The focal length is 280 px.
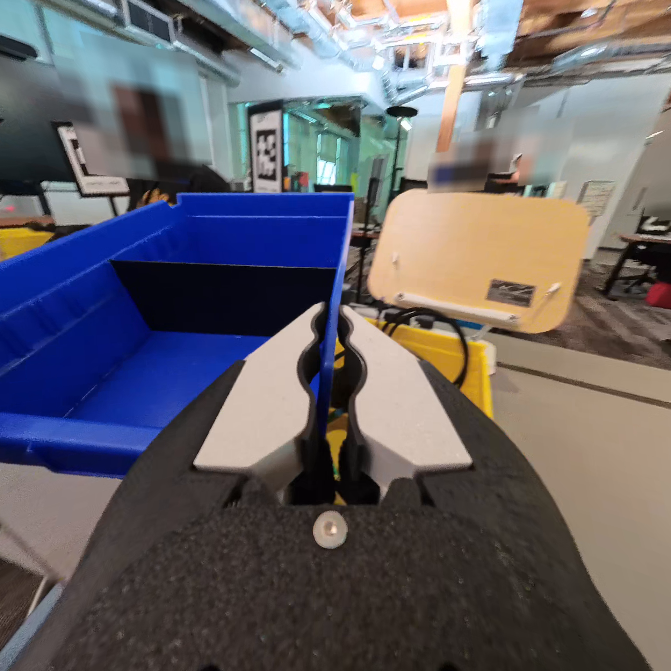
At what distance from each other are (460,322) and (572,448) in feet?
2.826

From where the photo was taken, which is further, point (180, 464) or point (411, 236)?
point (411, 236)

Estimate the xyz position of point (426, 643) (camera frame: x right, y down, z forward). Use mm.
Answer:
(12, 42, 38)

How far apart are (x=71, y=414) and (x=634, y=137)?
24.381ft

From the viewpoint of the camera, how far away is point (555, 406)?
18.85 inches

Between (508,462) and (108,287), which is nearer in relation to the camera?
(508,462)

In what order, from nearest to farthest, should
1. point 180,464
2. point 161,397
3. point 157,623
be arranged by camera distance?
point 157,623
point 180,464
point 161,397

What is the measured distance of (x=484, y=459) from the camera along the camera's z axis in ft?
0.212

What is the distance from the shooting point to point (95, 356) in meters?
0.219

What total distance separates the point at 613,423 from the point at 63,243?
71.5 centimetres

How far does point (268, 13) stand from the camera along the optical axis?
12.512ft

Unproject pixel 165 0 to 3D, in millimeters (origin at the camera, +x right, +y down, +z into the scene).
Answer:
(-2263, -4467, 3754)

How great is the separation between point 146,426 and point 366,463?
18.3 cm

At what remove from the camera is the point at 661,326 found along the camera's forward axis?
270.1 cm

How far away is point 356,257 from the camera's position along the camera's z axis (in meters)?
4.524

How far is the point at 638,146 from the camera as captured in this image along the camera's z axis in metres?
4.594

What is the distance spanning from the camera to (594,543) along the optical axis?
0.937 feet

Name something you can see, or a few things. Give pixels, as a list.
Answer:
- HDMI cables (465, 351)
